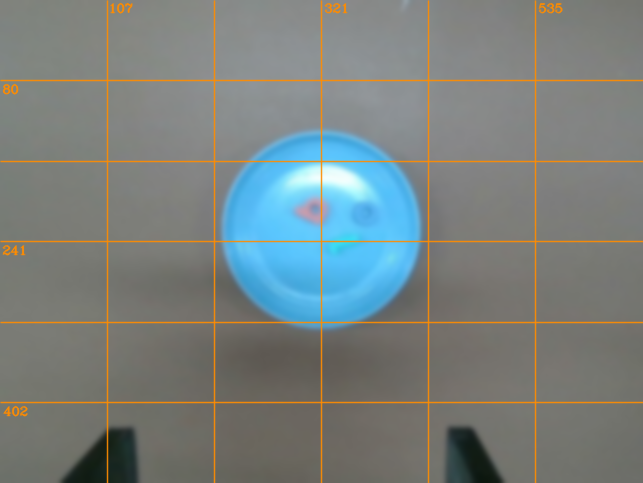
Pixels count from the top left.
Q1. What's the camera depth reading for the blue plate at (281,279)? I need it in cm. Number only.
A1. 54.7

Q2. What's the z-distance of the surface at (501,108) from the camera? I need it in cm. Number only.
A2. 53.5

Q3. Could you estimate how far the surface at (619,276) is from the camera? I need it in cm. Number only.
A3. 55.6

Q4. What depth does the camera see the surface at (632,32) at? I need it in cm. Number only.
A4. 52.6

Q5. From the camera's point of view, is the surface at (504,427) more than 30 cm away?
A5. Yes.

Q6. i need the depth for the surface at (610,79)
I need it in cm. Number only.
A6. 53.2

